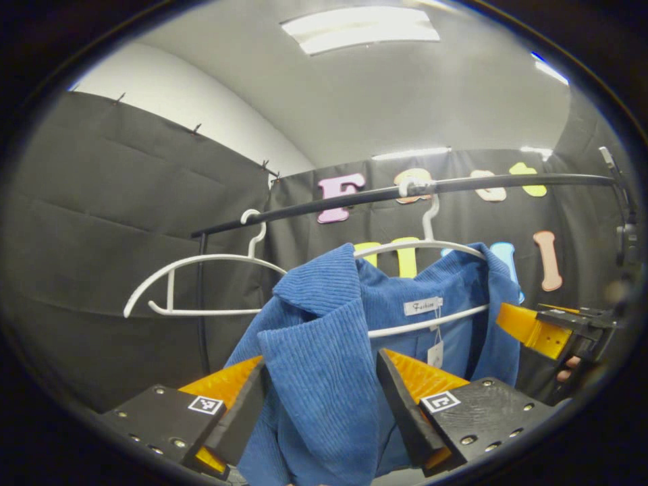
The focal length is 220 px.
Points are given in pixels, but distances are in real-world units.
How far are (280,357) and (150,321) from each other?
2.991 feet

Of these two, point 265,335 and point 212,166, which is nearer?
point 265,335

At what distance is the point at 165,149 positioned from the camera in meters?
0.840

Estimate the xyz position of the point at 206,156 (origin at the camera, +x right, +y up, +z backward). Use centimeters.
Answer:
(-71.2, 60.9, -108.7)

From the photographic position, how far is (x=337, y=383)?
0.100 m

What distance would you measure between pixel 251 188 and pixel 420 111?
2153mm

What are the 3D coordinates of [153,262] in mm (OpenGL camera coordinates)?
(-732, -95, -716)

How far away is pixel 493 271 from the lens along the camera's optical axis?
0.221 meters

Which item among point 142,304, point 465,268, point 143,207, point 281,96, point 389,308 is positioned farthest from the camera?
point 281,96

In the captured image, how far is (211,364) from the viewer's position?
736 mm

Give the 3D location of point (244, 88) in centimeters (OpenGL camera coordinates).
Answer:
(-88.2, 202.0, -173.3)

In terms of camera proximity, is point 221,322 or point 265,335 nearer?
point 265,335

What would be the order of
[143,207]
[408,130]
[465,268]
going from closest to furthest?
1. [465,268]
2. [143,207]
3. [408,130]

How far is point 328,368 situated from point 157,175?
46.61 inches

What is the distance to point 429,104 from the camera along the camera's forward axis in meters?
1.724

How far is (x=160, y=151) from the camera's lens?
818 mm

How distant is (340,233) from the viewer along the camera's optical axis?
1.091 meters

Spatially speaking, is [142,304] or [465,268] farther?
[142,304]

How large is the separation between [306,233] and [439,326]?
102.8 cm

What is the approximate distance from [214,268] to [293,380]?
3.249 feet

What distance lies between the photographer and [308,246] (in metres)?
1.138

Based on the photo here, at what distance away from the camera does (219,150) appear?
1178 mm

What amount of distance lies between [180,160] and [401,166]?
1.251 m
